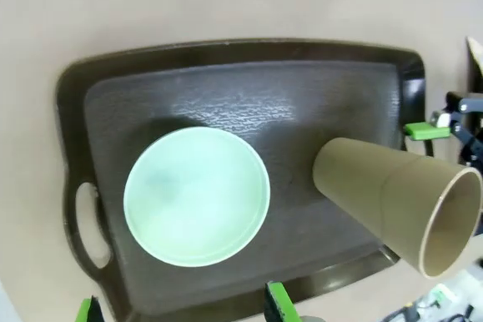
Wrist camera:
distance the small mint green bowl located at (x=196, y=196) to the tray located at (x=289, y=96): 13.0 cm
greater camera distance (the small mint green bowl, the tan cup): the small mint green bowl
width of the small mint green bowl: 11.4 cm
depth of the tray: 27.4 cm
